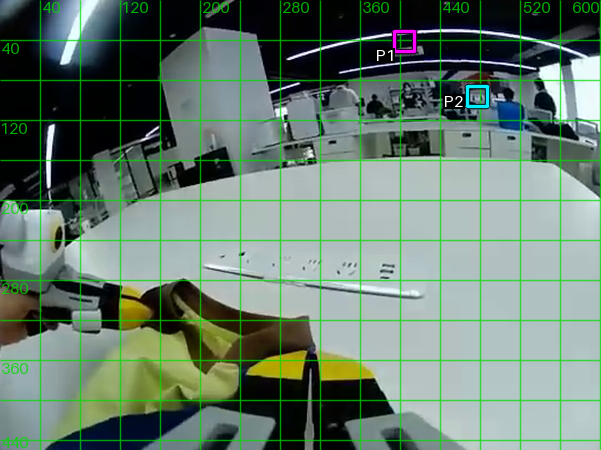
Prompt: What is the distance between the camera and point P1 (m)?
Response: Its depth is about 3.73 m.

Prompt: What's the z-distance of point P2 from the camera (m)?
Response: It's 3.91 m away.

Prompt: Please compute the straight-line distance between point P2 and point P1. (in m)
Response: Looks like 2.06 m.

